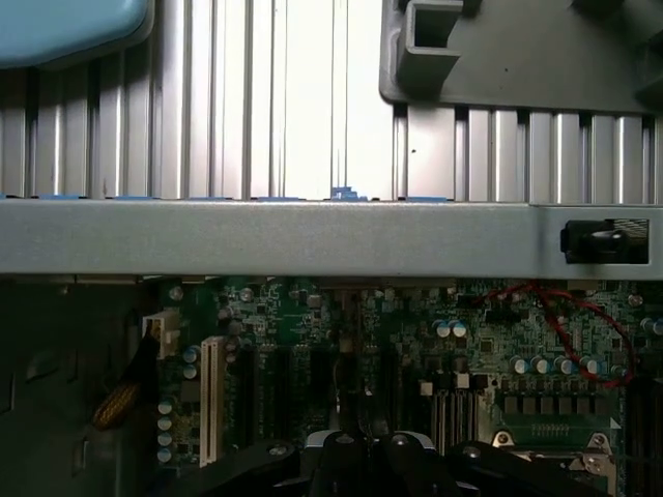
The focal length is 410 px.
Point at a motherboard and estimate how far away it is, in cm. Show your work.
Location: (261, 356)
Edges: (160, 382), (625, 388)
Size in the image = sqrt((625 - 160)^2 + (388 - 382)^2) = 465 px
Actual size: about 27.4 cm
Distance from the camera = focal length * actual size / size in the image = 410 * 27.4 / 465 = 24.2 cm
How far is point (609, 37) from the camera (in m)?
0.254
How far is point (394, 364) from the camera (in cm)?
23.3
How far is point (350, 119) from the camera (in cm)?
26.0
